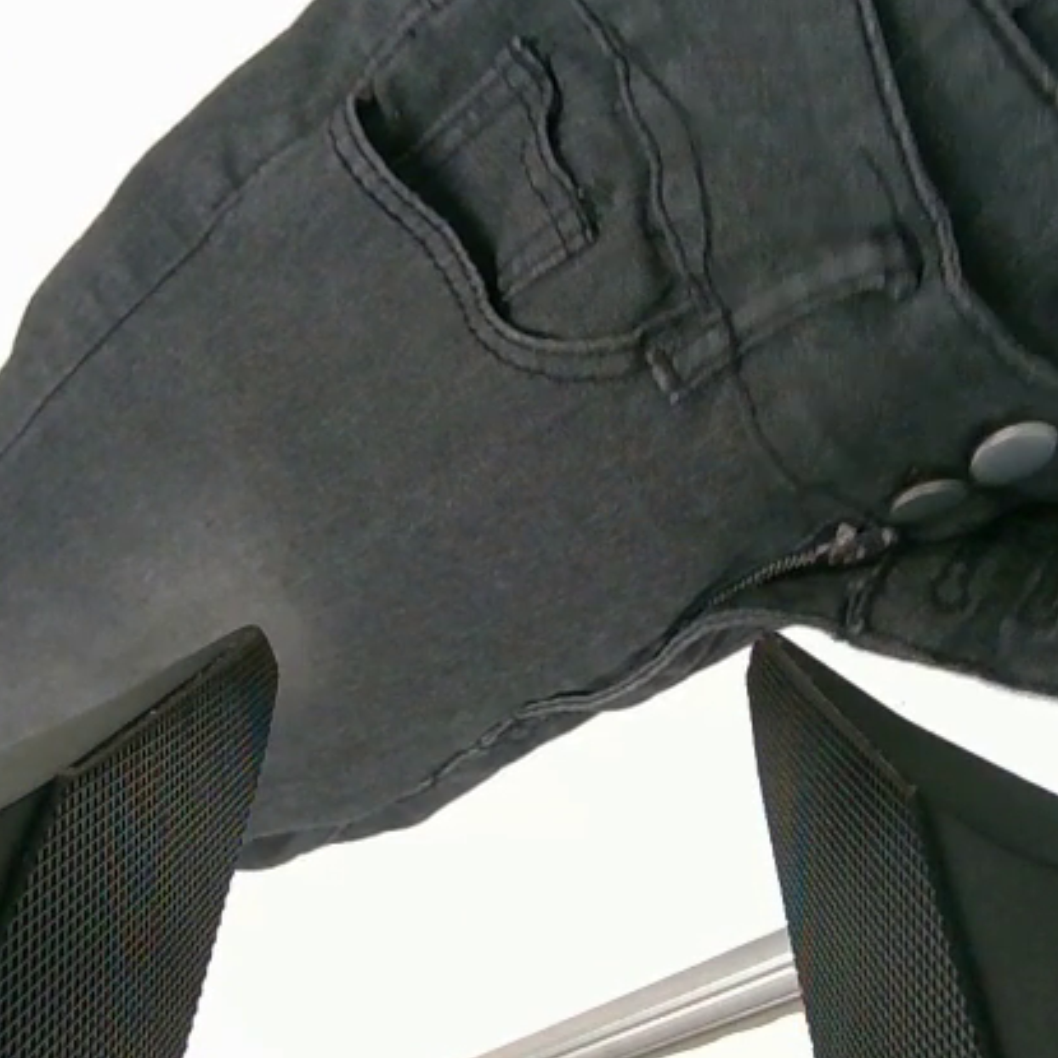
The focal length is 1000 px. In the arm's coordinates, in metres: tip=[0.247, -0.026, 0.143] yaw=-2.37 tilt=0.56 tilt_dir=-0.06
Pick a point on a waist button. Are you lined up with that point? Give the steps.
Waist button: pixel (1015, 444)
Spot straight below the gripper: (712, 399)
Offset right in the image ~ 0.069 m
Offset up in the image ~ 0.000 m
Image right, in the arm's axes = (cos(yaw), sin(yaw)) = (cos(-2.37), sin(-2.37)) = (-0.717, -0.697)
Image up, in the arm's axes = (-sin(yaw), cos(yaw)) = (0.697, -0.717)
Move = offset right * image right + offset up * image up = 0.069 * (-0.717, -0.697) + 0.000 * (0.697, -0.717) = (-0.049, -0.048) m
New position = tip + move = (0.247, -0.026) + (-0.049, -0.048) = (0.198, -0.074) m
Distance to move = sqrt((-0.049)**2 + (-0.048)**2) = 0.069 m
Lined up (within 0.02 m)? 0.069 >= 0.02, so no
